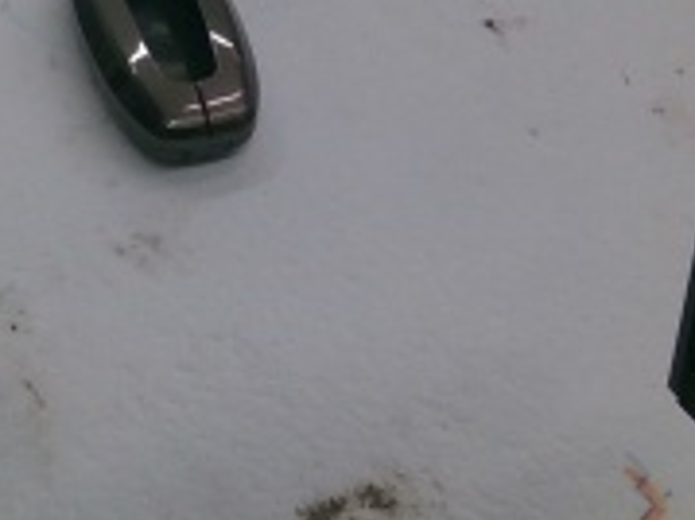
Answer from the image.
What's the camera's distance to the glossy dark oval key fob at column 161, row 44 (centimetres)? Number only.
20.1

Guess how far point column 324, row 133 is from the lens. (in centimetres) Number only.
21.2

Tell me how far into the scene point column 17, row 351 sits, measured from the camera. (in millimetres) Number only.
160

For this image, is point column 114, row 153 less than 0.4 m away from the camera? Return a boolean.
True

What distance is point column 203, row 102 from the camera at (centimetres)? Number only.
19.2

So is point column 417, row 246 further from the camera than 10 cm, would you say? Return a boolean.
True

